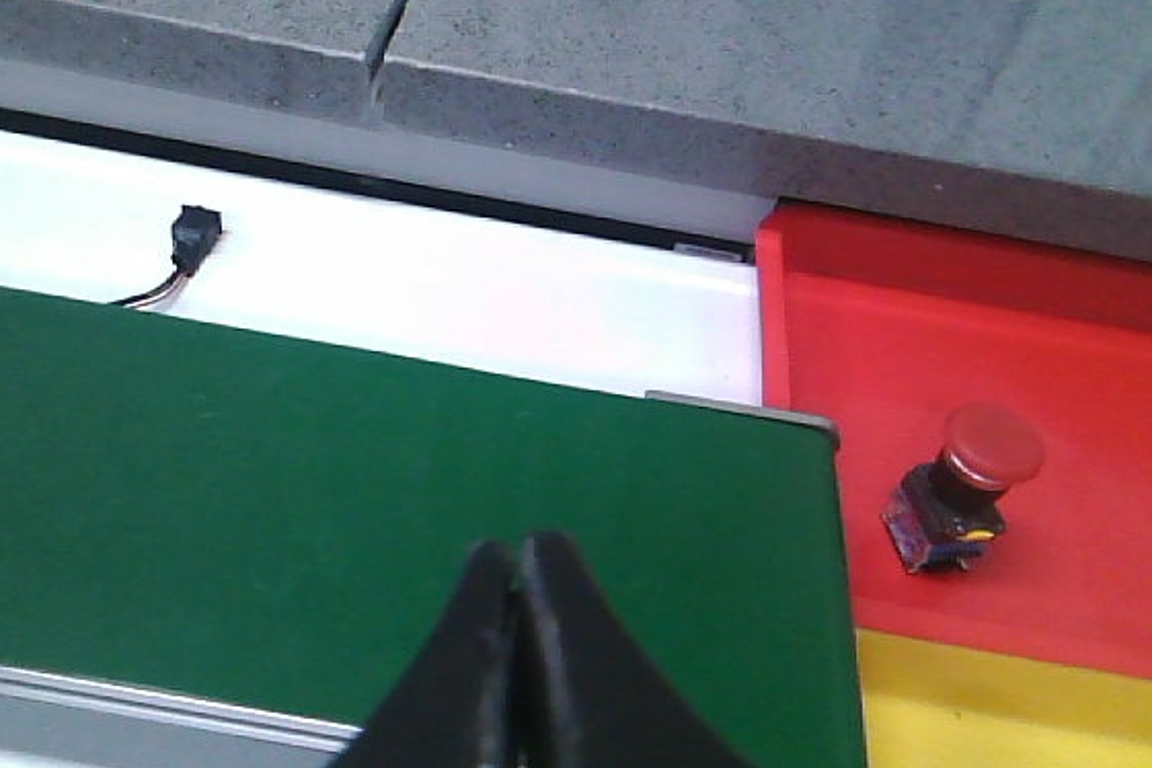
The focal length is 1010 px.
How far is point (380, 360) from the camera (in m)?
0.399
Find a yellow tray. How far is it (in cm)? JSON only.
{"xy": [962, 723], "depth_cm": 39.6}
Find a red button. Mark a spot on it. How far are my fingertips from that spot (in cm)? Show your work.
Where the fingertips would meet: pixel (537, 619), depth ~ 11.7 cm
Red button: pixel (994, 446), depth ~ 39.6 cm
Ahead = object depth - fingertip depth = 39.6 - 11.7 = 27.9 cm
Right of the fingertips ~ 18.5 cm
Down from the fingertips ~ 0.9 cm
Total distance = sqrt(ahead**2 + right**2 + down**2) = sqrt(27.9**2 + 18.5**2 + 0.9**2) = 33.5 cm
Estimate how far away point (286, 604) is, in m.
0.328
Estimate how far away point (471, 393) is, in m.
0.394
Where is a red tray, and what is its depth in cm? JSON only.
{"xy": [898, 323], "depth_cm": 54.8}
